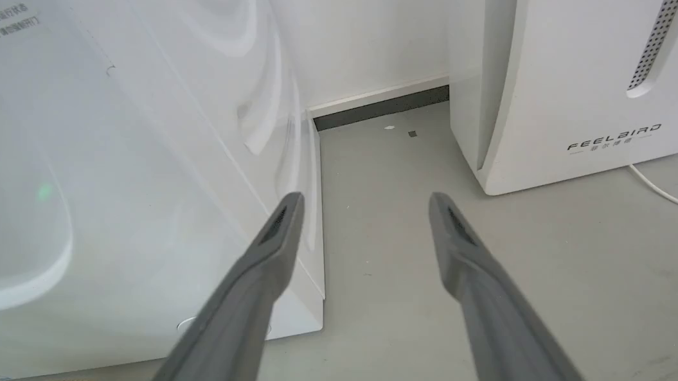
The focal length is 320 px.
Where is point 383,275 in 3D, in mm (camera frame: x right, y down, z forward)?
(73, 139, 509)

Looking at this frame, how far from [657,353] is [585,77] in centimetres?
34.5

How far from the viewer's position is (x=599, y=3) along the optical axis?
292 millimetres

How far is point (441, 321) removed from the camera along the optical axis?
0.437 m

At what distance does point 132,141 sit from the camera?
20.2 cm

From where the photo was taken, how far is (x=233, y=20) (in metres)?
0.376

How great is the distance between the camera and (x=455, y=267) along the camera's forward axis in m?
0.085

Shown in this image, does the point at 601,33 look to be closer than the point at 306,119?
Yes

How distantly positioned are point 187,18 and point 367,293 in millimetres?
420

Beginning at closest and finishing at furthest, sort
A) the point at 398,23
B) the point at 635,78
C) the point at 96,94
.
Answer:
the point at 96,94, the point at 635,78, the point at 398,23

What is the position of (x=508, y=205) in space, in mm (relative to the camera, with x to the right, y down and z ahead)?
(296, 27, 530)

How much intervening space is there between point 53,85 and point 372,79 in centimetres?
64.6

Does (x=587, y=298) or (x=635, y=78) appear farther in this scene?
(x=587, y=298)

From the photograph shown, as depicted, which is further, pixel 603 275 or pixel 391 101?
pixel 391 101

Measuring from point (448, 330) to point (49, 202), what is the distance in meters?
0.457

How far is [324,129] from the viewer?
841 mm

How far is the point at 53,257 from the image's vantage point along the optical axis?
0.310m

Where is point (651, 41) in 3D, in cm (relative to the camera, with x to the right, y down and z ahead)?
(36.5, -17.4, 32.4)

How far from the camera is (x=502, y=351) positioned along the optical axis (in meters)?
0.062

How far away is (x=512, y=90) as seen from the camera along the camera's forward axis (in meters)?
0.371

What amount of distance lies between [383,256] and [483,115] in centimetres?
27.5

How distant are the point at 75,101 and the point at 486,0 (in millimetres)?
389

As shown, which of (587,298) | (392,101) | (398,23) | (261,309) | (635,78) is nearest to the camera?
(261,309)
